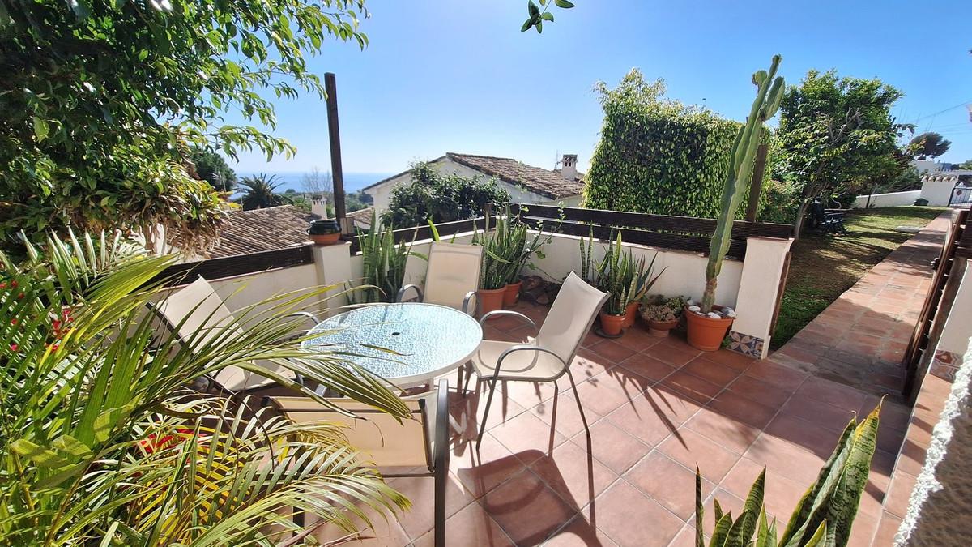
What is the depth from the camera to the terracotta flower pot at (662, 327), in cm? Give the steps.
Edges: (646, 324), (678, 323)
Real span across the line of sight ≈ 31.6 cm
Span in the image = √((678 - 646)² + (324 - 323)²) = 32 px
Focal length ≈ 380 px
Depth = focal length × real span / span in the image = 380 × 31.6 / 32 = 375.2 cm
